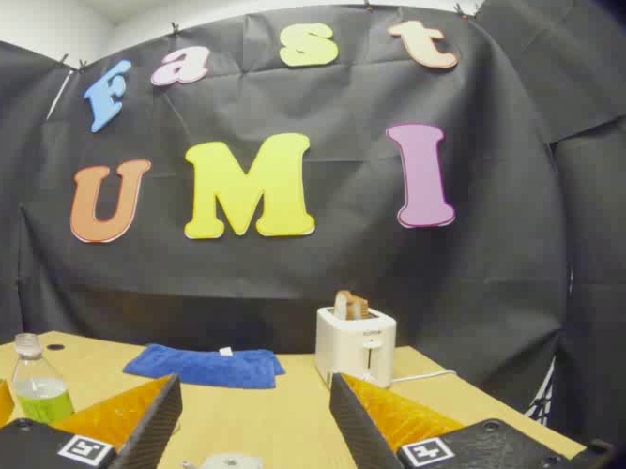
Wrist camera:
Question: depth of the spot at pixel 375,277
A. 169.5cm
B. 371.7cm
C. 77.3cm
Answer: C

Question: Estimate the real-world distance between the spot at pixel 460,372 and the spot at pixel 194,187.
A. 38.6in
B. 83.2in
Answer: A

